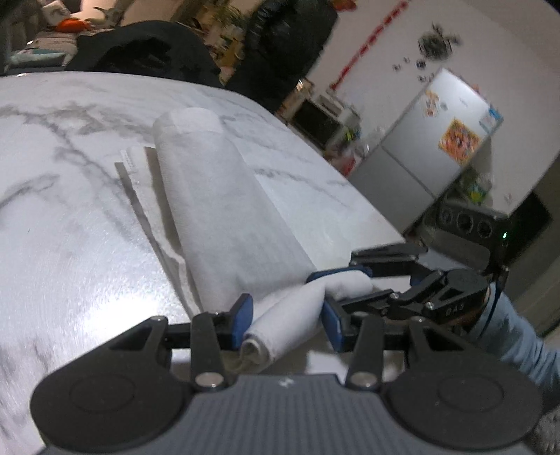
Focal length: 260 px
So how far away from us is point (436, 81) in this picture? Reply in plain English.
133.6 cm, roughly.
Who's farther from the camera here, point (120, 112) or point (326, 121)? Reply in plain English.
It would be point (326, 121).
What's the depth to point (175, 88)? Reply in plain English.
Around 39.0 cm.
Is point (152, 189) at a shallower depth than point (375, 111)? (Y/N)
Y
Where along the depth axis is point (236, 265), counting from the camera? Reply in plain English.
It's about 16.5 cm away.
